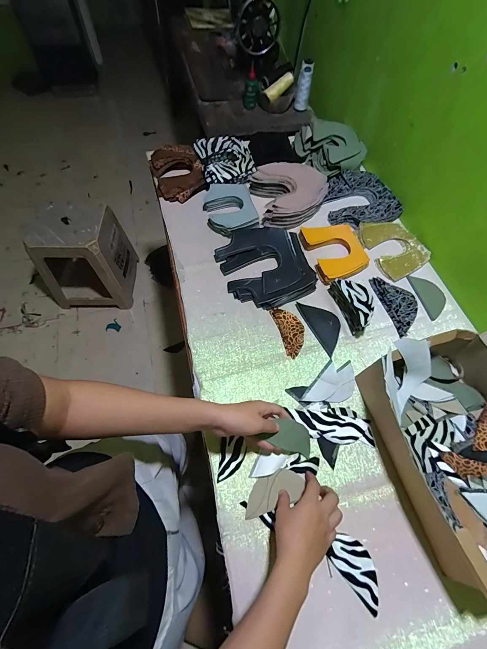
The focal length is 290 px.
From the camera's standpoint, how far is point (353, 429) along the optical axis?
1.696 feet

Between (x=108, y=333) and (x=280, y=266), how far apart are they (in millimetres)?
1005

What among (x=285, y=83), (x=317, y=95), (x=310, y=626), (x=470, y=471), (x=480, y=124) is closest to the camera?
(x=310, y=626)

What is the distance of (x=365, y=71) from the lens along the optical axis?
30.60 inches

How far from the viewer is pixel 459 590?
0.42m

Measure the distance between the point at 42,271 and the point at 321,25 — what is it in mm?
1367

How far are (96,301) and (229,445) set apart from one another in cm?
112.0

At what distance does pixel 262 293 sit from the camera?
2.039 ft

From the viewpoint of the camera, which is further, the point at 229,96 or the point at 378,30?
the point at 229,96

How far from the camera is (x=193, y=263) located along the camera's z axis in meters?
0.67

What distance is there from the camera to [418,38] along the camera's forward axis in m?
0.61

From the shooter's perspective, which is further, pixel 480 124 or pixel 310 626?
pixel 480 124

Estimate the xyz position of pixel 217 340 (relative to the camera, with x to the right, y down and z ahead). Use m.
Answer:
(-0.052, 0.032, 0.592)

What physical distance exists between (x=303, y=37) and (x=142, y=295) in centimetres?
116.3

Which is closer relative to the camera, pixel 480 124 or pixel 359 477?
pixel 359 477

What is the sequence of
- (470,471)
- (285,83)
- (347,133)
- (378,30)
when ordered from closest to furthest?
(470,471) < (378,30) < (347,133) < (285,83)

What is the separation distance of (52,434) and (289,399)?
1.206 feet

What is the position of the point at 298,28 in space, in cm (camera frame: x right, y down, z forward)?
(17.9, -95.5, 94.3)

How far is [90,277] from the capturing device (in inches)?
56.93

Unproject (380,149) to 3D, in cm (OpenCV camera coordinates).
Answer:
(37.0, -47.3, 78.8)

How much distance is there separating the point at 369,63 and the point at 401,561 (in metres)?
1.08

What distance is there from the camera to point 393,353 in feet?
1.59

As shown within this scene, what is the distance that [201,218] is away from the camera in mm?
734
